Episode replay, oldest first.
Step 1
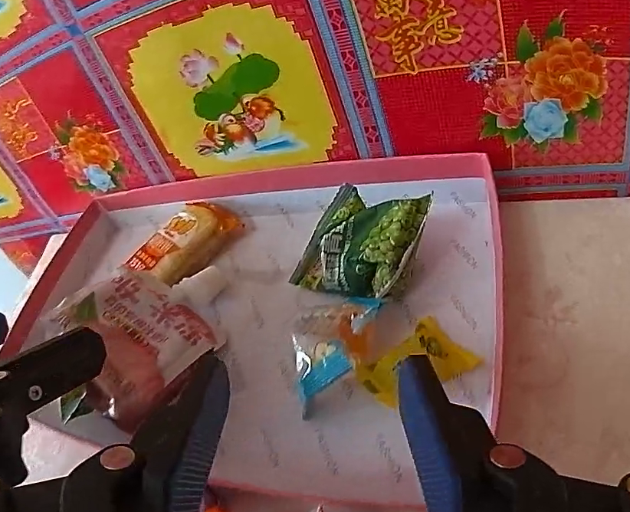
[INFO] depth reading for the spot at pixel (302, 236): 27.5cm.
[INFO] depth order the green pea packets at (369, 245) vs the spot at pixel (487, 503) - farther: The green pea packets at (369, 245).
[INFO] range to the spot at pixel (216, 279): 26.1cm.
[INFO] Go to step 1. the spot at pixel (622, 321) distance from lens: 17.9cm.
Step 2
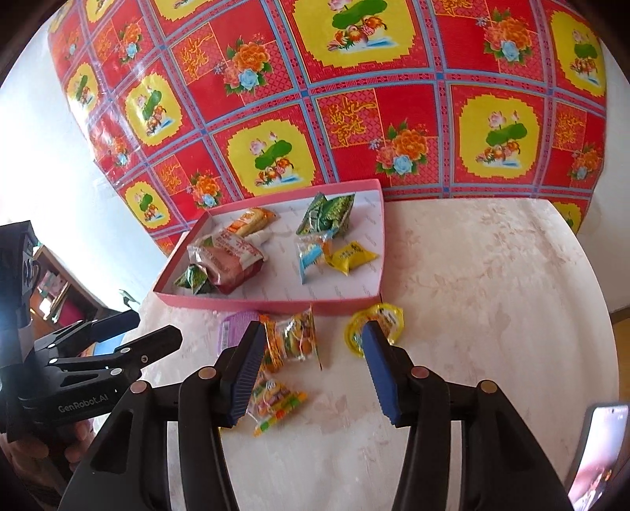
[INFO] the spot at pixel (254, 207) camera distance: 35.2cm.
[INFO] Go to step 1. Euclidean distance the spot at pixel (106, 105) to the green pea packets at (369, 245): 18.8cm.
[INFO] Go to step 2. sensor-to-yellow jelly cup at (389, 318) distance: 17.4cm.
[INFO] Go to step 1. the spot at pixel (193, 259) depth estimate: 27.3cm.
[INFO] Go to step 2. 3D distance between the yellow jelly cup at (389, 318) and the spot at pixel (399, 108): 21.5cm.
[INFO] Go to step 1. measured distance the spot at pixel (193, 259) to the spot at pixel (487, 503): 23.2cm.
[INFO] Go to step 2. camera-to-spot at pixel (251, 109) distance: 24.0cm.
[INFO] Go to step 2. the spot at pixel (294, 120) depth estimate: 24.7cm.
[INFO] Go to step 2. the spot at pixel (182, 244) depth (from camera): 32.4cm.
